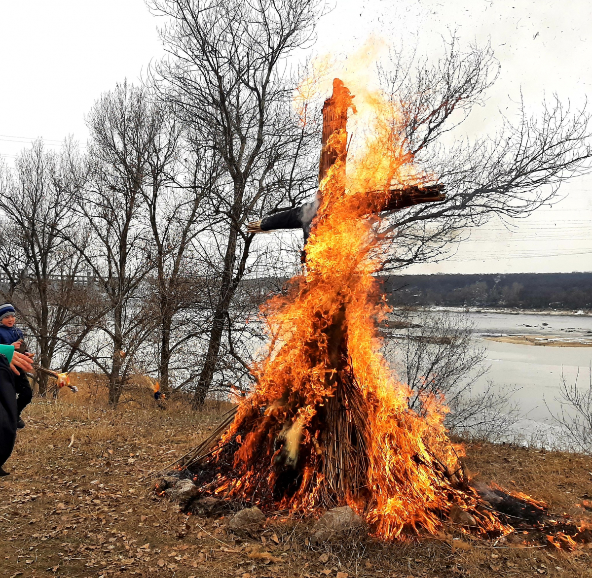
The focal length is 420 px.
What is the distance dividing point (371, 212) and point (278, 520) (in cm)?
336

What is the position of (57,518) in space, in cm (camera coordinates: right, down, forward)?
(-249, 240, 434)

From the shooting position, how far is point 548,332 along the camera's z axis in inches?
760

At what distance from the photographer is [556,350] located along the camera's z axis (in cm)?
1873

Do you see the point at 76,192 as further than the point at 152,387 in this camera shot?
Yes

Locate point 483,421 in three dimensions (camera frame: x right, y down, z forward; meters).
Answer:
(6.09, 4.29, 13.53)

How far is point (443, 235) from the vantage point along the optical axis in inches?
398

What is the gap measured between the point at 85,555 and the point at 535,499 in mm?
4911

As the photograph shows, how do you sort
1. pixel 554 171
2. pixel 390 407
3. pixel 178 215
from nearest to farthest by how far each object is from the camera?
pixel 390 407
pixel 554 171
pixel 178 215

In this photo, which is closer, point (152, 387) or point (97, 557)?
point (97, 557)

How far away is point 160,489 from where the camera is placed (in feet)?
16.1

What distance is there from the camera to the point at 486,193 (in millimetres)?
9844

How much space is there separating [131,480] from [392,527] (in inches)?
130

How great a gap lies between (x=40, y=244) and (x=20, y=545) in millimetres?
17561

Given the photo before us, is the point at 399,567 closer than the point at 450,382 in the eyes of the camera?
Yes

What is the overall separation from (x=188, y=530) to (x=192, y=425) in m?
4.51

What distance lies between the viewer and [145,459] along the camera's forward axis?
6086 mm

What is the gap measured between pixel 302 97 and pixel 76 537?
5611 millimetres

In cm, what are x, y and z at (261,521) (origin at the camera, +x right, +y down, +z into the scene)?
(-34, 228, 410)

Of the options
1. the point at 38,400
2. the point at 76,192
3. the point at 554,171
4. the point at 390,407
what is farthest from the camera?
the point at 76,192

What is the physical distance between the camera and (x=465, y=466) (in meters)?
6.11

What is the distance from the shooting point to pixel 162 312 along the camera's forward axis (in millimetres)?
12664

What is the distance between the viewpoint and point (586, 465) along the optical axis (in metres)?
6.54
